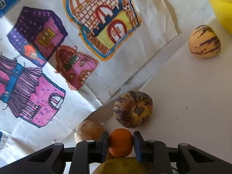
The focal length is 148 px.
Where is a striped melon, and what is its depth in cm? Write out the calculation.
Location: (133, 109)
Endpoints: (113, 109), (152, 109)
Apparent size = 152 - 113 = 39 px
True size ~ 4.9 cm
Distance = focal length * true size / apparent size = 148 * 4.9 / 39 = 18.6 cm
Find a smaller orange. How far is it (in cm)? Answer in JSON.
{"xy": [121, 142], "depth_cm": 12.8}
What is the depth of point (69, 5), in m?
0.132
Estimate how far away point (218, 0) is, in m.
0.129
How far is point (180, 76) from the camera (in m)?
0.207
